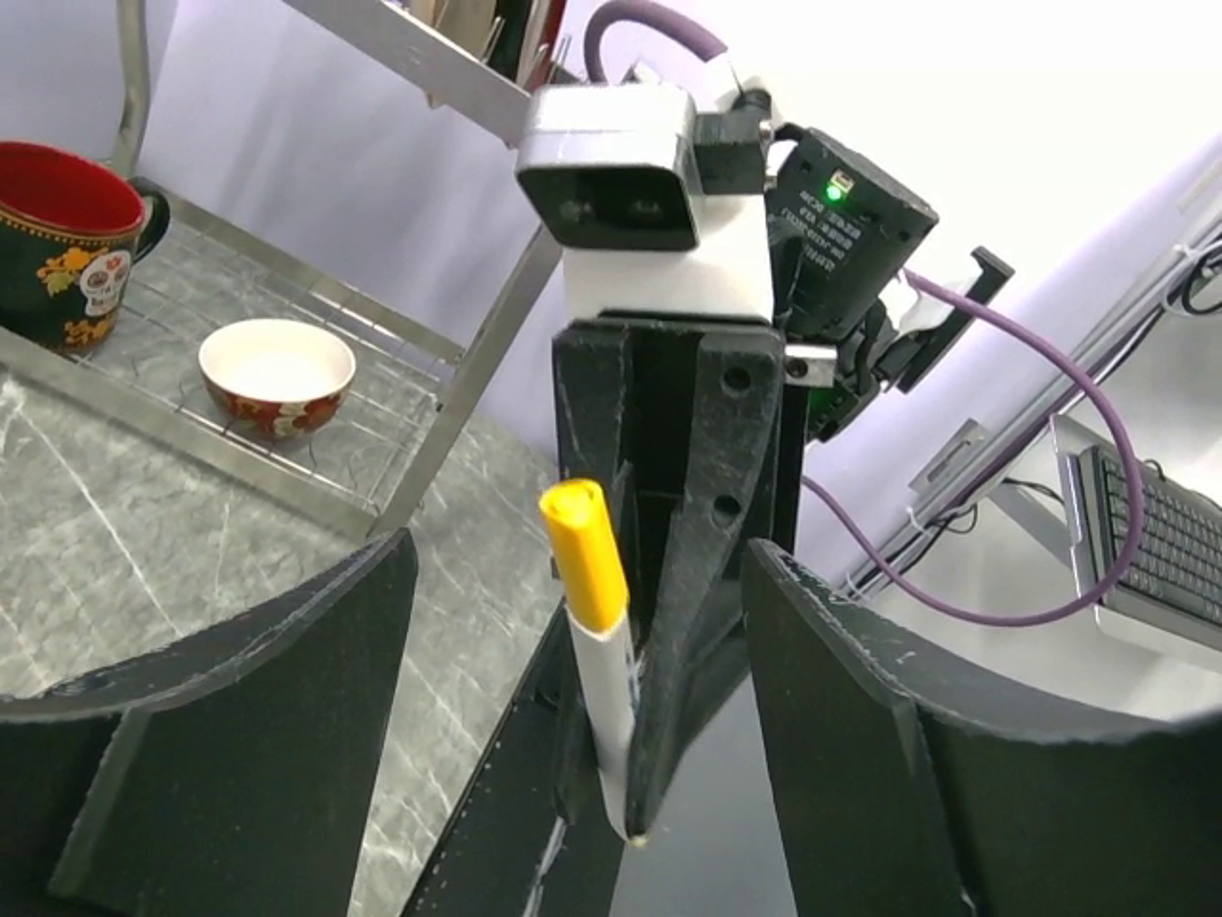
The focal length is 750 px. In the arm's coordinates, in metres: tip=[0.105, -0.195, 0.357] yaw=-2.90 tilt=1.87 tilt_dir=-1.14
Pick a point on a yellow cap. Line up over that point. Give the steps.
Yellow cap: pixel (575, 507)
Spot straight below the gripper: (578, 552)
Gap right in the image ≈ -0.006 m
Gap up in the image ≈ -0.004 m
Image right, in the arm's axes = (cos(yaw), sin(yaw)) = (cos(-2.90), sin(-2.90)) = (-0.971, -0.239)
Image up, in the arm's axes = (-sin(yaw), cos(yaw)) = (0.239, -0.971)
Move = gap right × image right + gap up × image up = -0.006 × (-0.971, -0.239) + (-0.004) × (0.239, -0.971) = (0.005, 0.005) m
Target = tip + move = (0.105, -0.195) + (0.005, 0.005) = (0.110, -0.190) m
Length of the move = √(0.005² + 0.005²) = 0.007 m
Lined up before moving (within 0.02 m)? 0.007 < 0.02, so yes
